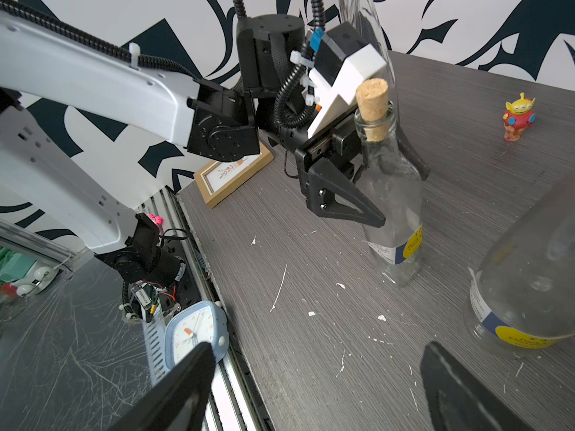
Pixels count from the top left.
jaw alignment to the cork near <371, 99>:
Right by 3.0 centimeters and up by 7.7 centimeters.
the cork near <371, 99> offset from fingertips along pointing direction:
10.8 centimeters.
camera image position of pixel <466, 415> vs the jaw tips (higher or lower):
Lower.
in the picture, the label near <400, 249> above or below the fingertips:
Above.
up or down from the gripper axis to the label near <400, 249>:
Down.
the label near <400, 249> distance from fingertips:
19.7 centimeters.
